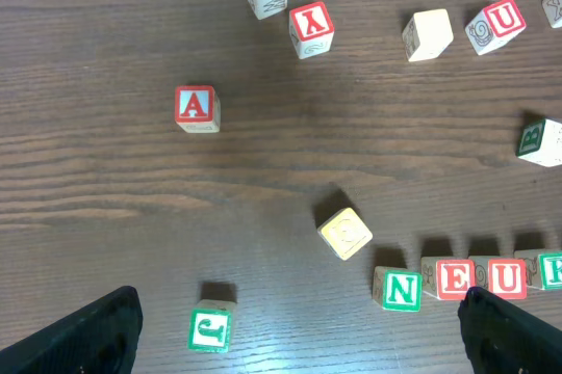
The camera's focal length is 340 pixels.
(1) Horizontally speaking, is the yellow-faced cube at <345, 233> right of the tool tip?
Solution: yes
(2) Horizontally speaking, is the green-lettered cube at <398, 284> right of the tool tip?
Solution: yes
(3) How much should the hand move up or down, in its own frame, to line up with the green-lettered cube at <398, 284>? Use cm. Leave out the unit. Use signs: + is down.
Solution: 10.8
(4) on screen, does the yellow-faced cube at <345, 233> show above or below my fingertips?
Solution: above
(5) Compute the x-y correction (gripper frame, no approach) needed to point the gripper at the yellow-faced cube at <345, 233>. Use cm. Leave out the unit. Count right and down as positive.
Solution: (3.6, 7.4)
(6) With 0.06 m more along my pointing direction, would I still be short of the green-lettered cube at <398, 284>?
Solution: yes
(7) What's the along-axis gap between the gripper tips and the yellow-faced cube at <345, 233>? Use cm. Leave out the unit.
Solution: 14.8
